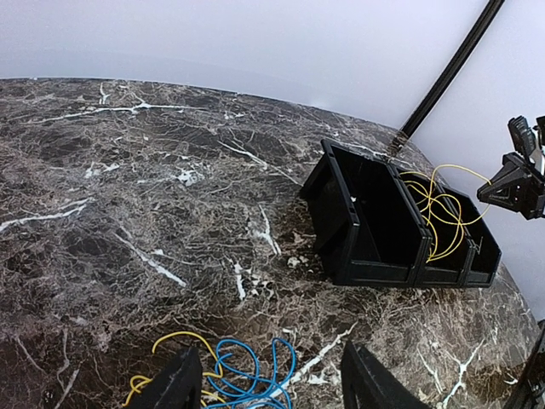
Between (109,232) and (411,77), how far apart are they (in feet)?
2.710

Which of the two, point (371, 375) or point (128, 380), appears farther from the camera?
point (128, 380)

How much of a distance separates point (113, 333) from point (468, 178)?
2.958ft

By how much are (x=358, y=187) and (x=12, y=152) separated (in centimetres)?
47.7

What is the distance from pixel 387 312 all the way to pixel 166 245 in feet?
0.865

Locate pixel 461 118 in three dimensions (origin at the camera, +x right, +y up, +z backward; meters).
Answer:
(0.592, 0.262, -0.721)

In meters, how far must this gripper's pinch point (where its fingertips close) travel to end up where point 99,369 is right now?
0.166

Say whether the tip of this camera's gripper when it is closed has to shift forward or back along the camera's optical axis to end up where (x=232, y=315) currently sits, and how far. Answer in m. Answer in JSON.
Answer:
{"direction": "forward", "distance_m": 0.156}

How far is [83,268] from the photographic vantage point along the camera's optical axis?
0.219 m

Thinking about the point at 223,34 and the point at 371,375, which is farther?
the point at 223,34

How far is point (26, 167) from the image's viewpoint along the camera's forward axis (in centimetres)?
25.3

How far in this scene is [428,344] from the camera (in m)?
0.305

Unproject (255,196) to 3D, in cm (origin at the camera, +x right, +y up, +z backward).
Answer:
(-1.2, 1.2, -36.5)

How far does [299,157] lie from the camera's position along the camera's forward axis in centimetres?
46.7

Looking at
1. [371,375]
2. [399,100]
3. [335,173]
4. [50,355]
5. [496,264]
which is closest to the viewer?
[371,375]

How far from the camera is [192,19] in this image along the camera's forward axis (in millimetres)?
426

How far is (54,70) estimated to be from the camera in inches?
15.23

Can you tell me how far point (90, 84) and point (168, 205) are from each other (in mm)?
283

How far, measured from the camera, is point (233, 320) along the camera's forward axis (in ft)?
0.808

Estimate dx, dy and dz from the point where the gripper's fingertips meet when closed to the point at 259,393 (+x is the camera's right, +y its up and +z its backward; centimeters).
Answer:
(-0.7, -10.1, -11.5)

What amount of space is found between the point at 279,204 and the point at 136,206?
0.175 metres

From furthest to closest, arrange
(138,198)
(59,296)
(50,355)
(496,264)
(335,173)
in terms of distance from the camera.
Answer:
(496,264) → (335,173) → (138,198) → (59,296) → (50,355)

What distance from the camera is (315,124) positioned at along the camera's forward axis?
57.8cm

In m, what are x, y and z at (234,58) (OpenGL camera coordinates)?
(-0.060, 0.286, -0.517)

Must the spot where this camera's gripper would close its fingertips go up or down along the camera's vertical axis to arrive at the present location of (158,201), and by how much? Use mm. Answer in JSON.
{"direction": "up", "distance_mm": 58}

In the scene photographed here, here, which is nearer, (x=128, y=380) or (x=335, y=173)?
(x=128, y=380)

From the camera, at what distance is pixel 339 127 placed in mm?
620
